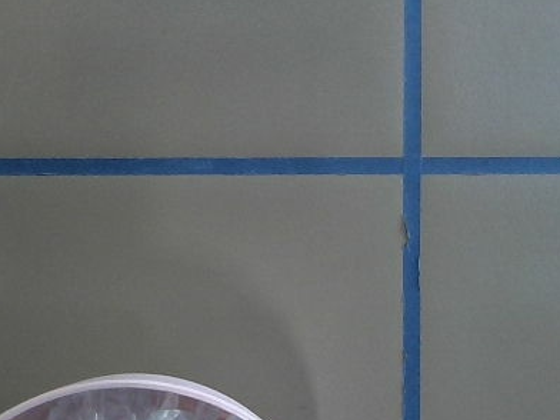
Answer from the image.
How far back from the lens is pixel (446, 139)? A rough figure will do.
It's about 39 cm away.

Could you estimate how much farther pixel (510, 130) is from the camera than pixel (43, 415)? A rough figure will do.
Pixel (510, 130) is farther by 6 cm.

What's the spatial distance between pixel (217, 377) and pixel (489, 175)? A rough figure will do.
20 cm or so.

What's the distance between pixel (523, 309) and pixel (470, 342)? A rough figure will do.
Straight line: 4 cm.

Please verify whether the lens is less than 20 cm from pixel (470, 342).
Nope.

